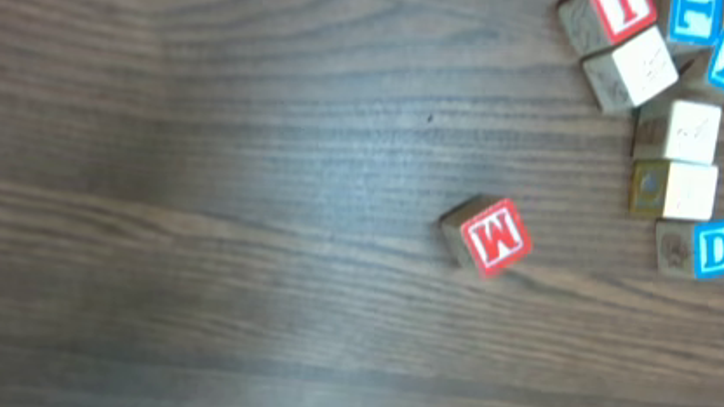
Estimate the distance between the camera and the spot at (695,82). (Unit: metres)
0.300 metres
Work out how far the spot at (336,310) is from the camera's viewpoint. (Unit: metres)
0.296 metres
From the camera, how far is the spot at (603,66) in metres?
0.297 metres
What distance is the spot at (401,308) from the camera at in metres?
0.302 metres
distance camera the spot at (154,113)
(Unit: metres)
0.275 metres
